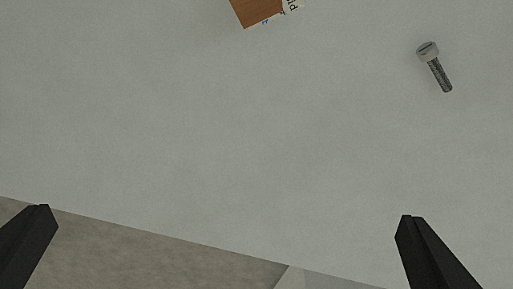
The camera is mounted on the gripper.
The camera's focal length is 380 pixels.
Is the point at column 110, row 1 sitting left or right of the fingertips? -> Left for the point at column 110, row 1.
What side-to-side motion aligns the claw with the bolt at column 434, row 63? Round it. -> Maybe 17 cm to the right.
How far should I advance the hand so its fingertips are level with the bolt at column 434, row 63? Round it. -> Estimated 28 cm.
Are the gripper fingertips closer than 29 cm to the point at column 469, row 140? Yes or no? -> No
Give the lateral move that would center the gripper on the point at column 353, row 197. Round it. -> Maybe 13 cm to the right.
